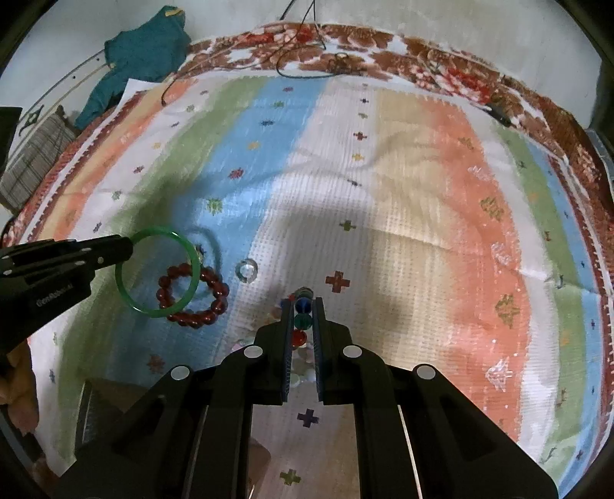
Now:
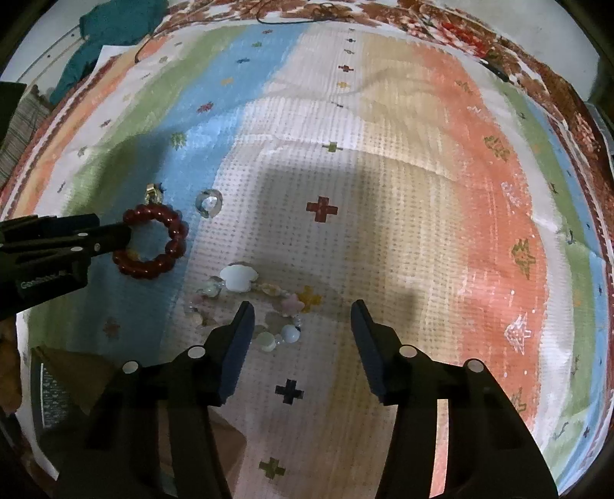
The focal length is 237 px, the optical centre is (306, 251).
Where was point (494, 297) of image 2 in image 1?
[476, 346]
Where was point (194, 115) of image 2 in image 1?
[227, 180]
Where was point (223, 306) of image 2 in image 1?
hidden
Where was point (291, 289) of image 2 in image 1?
[312, 343]
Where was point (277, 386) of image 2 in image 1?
[299, 413]
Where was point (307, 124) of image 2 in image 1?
[327, 202]
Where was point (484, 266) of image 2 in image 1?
[468, 321]
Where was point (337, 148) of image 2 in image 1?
[351, 226]
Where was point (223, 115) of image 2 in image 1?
[254, 187]
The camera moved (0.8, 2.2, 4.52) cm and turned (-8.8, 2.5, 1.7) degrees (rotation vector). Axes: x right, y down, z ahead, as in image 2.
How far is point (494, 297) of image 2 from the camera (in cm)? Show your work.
Match in image 1: (476, 346)
Lens distortion: too large to triangulate
Depth by eye ≈ 13.7 cm
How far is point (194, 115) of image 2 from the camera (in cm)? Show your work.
Match in image 1: (227, 180)
Lens distortion: too large to triangulate
Depth by eye ≈ 19.7 cm
